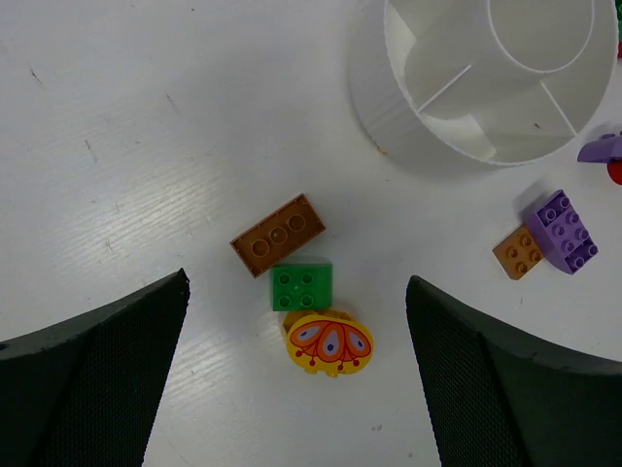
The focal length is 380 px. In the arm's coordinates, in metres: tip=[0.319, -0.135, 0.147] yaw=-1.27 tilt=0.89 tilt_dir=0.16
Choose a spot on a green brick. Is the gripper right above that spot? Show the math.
Green brick: at (301, 286)
Spot straight below the gripper: (270, 259)
Error right in the image ≈ 0.021 m
Error up in the image ≈ -0.019 m
Image right, in the arm's axes = (cos(yaw), sin(yaw)) = (cos(-1.27), sin(-1.27)) = (0.296, -0.955)
Image up, in the arm's axes = (-sin(yaw), cos(yaw)) = (0.955, 0.296)
Move = error right × image right + error up × image up = 0.021 × (0.296, -0.955) + (-0.019) × (0.955, 0.296) = (-0.012, -0.026) m
Target = tip + move = (0.319, -0.135) + (-0.012, -0.026) = (0.307, -0.161) m
Length of the move = √((-0.012)² + (-0.026)²) = 0.029 m
Lined up (within 0.02 m)? 0.029 ≥ 0.02, so no
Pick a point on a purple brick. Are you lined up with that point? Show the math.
Purple brick: at (560, 233)
Spot straight below the gripper: (270, 259)
Error right in the image ≈ 0.228 m
Error up in the image ≈ 0.022 m
Image right, in the arm's axes = (cos(yaw), sin(yaw)) = (cos(-1.27), sin(-1.27)) = (0.296, -0.955)
Image up, in the arm's axes = (-sin(yaw), cos(yaw)) = (0.955, 0.296)
Move = error right × image right + error up × image up = 0.228 × (0.296, -0.955) + 0.022 × (0.955, 0.296) = (0.088, -0.211) m
Target = tip + move = (0.319, -0.135) + (0.088, -0.211) = (0.407, -0.346) m
Length of the move = √(0.088² + (-0.211)²) = 0.229 m
Lined up (within 0.02 m)? 0.229 ≥ 0.02, so no
